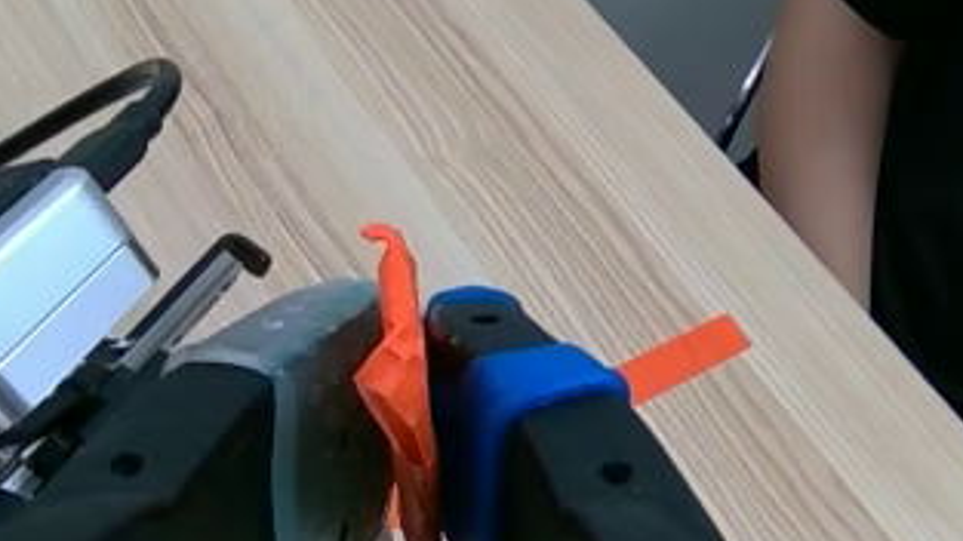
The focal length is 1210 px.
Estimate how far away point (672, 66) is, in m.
1.10
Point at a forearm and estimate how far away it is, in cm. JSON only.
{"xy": [829, 72], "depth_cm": 74.4}
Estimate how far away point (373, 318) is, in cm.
12.3
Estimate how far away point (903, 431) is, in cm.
53.3
